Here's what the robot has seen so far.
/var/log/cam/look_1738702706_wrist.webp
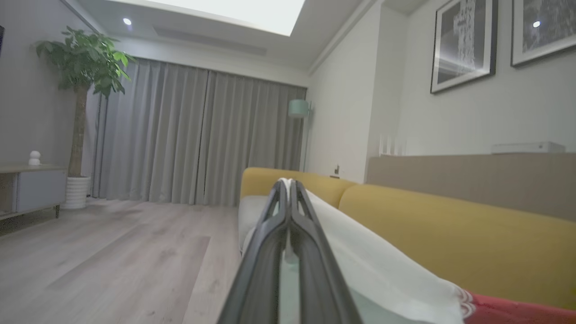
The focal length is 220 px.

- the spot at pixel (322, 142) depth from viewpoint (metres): 2.79
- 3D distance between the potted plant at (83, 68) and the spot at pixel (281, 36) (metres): 2.26
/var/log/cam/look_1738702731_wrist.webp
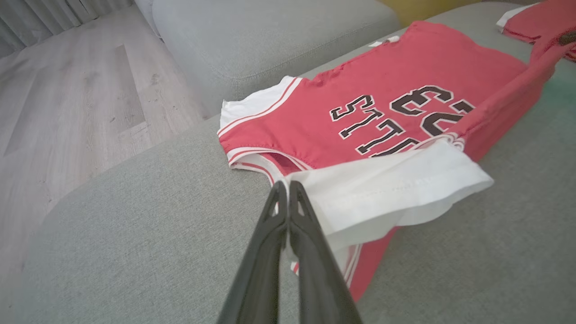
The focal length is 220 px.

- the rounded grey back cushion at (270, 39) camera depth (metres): 0.52
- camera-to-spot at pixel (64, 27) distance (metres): 2.32
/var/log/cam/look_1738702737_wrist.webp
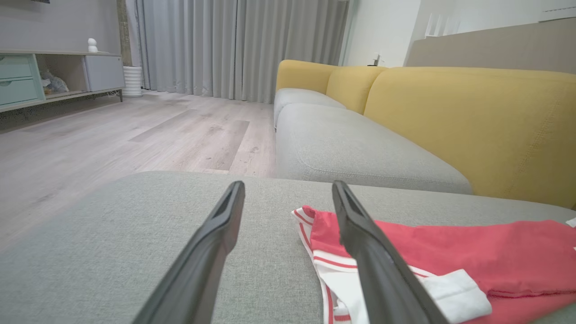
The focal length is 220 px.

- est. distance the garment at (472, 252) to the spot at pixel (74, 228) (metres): 0.47
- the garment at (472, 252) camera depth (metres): 0.25
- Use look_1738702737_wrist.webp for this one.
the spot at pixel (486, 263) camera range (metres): 0.23
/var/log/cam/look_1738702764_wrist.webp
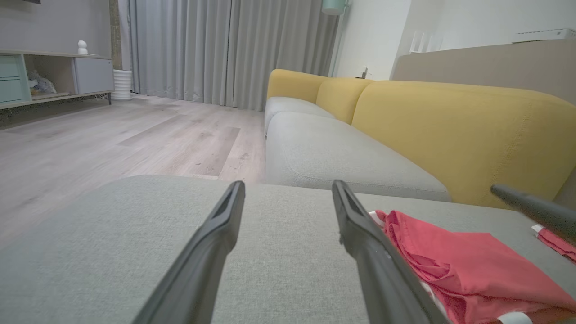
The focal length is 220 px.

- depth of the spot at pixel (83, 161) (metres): 1.17
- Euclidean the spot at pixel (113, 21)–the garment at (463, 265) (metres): 3.60
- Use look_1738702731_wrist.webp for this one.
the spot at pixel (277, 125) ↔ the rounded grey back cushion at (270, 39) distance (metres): 0.34
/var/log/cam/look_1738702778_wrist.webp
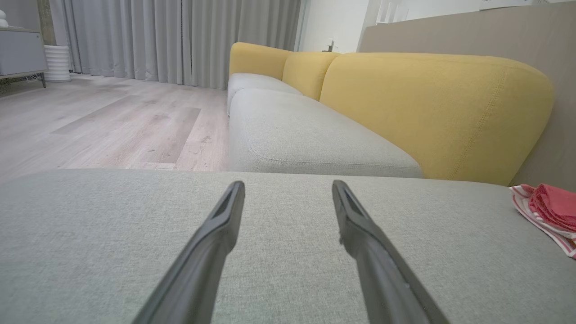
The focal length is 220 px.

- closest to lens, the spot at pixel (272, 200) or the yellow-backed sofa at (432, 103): spot at pixel (272, 200)
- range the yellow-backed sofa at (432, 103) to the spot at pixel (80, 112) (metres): 2.18
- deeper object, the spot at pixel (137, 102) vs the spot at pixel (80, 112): spot at pixel (137, 102)
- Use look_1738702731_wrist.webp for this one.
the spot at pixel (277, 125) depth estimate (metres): 0.29
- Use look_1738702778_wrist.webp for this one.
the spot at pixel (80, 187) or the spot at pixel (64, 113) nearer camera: spot at pixel (80, 187)
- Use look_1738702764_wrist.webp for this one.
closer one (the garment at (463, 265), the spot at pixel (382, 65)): garment at (463, 265)
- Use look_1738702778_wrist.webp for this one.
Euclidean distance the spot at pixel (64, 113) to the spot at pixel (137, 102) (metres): 0.60
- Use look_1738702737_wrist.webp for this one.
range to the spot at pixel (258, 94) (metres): 3.56
